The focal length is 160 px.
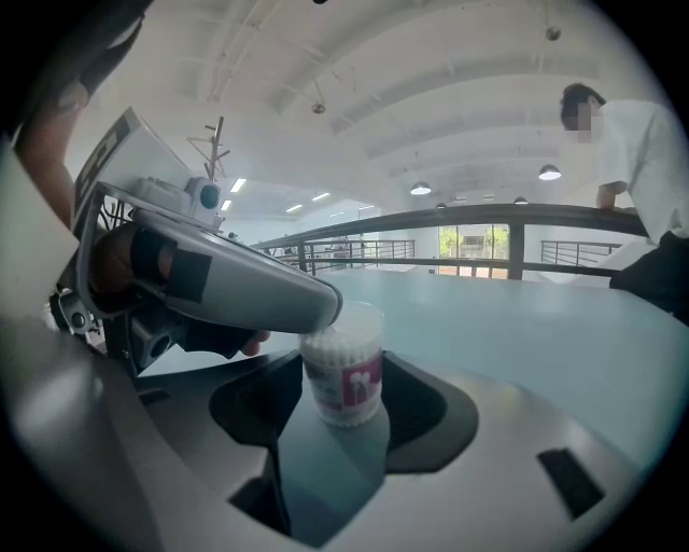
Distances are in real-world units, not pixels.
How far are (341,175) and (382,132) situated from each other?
153.3 centimetres

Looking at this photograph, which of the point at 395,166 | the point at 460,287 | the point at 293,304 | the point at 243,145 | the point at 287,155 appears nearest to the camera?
the point at 293,304

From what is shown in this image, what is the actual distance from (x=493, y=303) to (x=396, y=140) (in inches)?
186.97

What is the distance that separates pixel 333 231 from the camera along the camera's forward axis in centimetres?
109.1

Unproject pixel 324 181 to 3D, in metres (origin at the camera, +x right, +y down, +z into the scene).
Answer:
(-0.529, -2.380, 3.946)

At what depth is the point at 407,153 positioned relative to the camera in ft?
12.513

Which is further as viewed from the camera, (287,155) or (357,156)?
(357,156)

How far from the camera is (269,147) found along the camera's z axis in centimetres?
271.1

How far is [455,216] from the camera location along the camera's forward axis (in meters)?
0.589

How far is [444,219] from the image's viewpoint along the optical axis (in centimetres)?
62.9

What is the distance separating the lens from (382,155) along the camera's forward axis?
13.201ft

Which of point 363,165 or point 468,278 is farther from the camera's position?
point 363,165

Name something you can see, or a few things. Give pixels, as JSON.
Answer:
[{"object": "cotton swab container", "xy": [350, 387]}, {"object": "clear lid", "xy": [361, 312]}]

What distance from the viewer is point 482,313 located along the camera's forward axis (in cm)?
25.7

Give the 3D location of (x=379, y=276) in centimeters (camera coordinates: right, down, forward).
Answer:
(14.2, 1.6, 66.1)

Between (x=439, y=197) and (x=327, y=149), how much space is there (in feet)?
14.851

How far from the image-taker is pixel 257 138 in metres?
2.467

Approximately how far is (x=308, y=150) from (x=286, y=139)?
0.565m
